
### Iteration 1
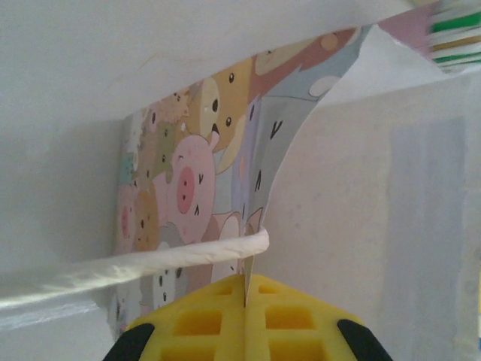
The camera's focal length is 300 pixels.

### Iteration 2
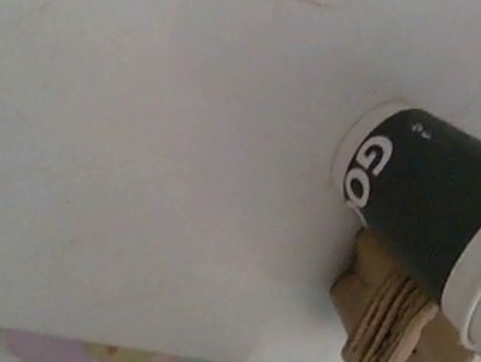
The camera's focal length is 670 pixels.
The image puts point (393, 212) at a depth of 12 inches.
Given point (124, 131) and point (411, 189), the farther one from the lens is point (411, 189).
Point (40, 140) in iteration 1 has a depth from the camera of 10 inches.
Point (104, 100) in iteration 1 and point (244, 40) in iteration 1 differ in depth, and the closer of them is point (104, 100) in iteration 1.
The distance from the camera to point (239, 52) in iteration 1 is 15 inches.
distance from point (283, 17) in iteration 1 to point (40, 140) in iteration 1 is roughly 14 inches
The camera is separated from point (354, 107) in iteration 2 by 13 inches.
